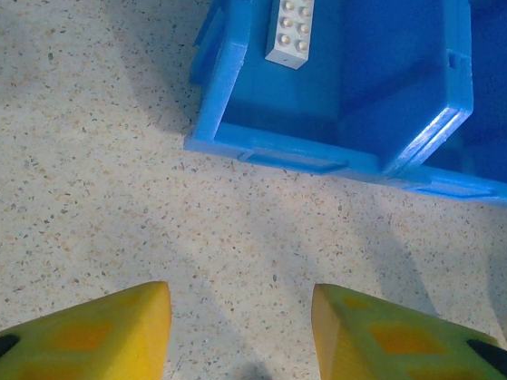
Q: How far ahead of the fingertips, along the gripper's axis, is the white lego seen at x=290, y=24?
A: Close to 247 mm.
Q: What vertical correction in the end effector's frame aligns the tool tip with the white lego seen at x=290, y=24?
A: Go 50 mm up.
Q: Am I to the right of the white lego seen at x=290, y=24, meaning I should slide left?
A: No.
